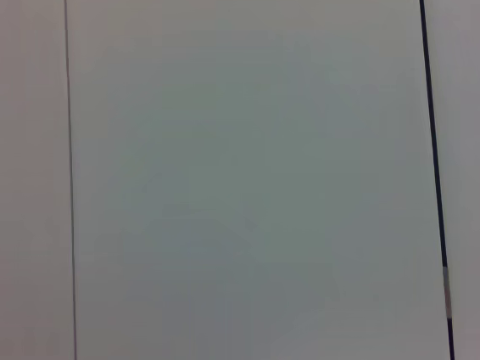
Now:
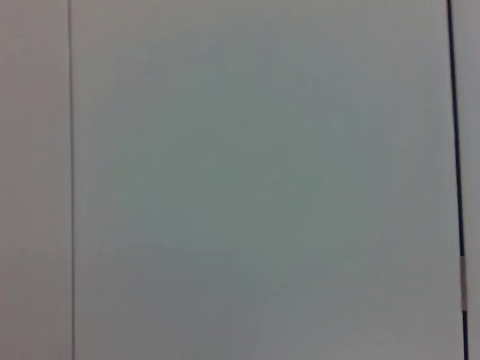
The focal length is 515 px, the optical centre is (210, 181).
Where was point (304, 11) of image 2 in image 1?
[289, 41]
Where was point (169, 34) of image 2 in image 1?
[162, 64]
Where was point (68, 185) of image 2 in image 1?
[68, 209]
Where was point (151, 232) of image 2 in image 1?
[150, 252]
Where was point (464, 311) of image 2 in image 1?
[449, 318]
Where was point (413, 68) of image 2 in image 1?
[392, 92]
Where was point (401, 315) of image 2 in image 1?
[391, 324]
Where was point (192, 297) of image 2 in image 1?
[191, 314]
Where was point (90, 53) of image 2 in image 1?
[87, 83]
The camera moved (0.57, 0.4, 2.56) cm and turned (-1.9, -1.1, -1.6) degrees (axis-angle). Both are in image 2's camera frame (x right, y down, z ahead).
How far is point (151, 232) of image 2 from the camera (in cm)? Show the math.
Same point in image 1: (150, 252)
Lens distortion: small
Without the rotation = (150, 252) rotated by (1.9, 1.1, 1.6) degrees = (159, 233)
Shift in x = 159 - 151 = 8 px, too small to triangulate
Depth by eye ≈ 54.3 cm
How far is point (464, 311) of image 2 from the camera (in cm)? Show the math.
Same point in image 1: (449, 318)
Lens distortion: small
Without the rotation = (449, 318) rotated by (1.9, 1.1, 1.6) degrees = (455, 308)
Shift in x = 455 - 464 = -9 px, too small to triangulate
Depth by eye ≈ 44.0 cm
